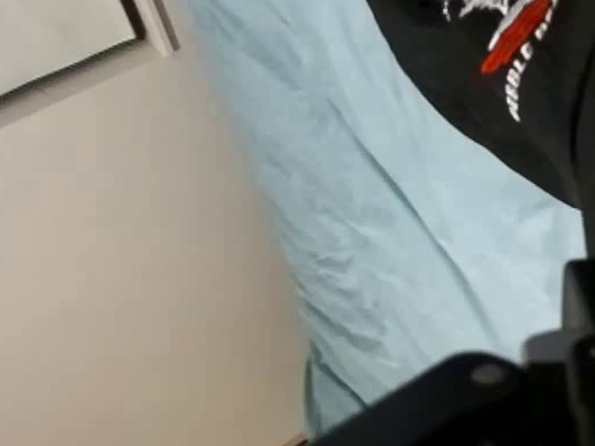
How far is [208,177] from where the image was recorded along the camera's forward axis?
64.64 inches

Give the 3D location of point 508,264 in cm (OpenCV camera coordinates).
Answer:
(16.7, 3.3, 65.6)

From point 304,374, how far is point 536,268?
130.9 centimetres

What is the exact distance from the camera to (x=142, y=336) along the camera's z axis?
1.68 metres

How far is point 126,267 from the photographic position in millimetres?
1626

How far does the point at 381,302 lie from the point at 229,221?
2.181ft

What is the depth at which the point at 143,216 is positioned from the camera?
5.293 feet

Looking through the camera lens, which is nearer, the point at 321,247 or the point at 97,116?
the point at 321,247

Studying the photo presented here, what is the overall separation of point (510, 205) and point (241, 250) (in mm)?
1141

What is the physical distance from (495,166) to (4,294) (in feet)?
3.79

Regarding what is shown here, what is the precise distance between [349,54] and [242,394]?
47.81 inches

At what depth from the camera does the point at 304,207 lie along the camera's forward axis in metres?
1.17

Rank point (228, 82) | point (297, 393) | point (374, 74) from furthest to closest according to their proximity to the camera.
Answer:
point (297, 393)
point (228, 82)
point (374, 74)

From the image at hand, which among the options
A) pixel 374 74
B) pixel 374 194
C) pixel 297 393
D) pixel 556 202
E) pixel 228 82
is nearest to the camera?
pixel 556 202

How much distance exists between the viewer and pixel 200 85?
161.7 cm

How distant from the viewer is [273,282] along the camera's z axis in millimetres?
1768

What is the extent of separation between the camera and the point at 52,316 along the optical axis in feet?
5.23

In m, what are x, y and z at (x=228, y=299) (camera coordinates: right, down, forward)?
(-0.131, 0.153, 1.736)

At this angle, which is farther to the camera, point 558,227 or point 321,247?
point 321,247

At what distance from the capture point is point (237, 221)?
5.549ft

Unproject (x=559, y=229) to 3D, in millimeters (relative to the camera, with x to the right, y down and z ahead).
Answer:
(178, 4, 555)

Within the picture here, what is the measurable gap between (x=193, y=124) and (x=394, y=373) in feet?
2.11
